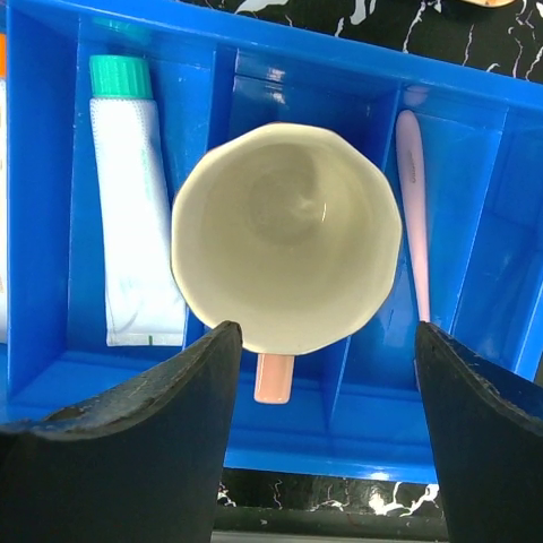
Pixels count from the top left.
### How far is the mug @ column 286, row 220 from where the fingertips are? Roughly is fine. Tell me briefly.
Straight-line range from the fingertips to the mug @ column 286, row 220: 12 centimetres.

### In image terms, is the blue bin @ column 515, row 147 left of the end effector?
no

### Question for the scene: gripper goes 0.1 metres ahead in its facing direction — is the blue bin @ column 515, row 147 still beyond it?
yes

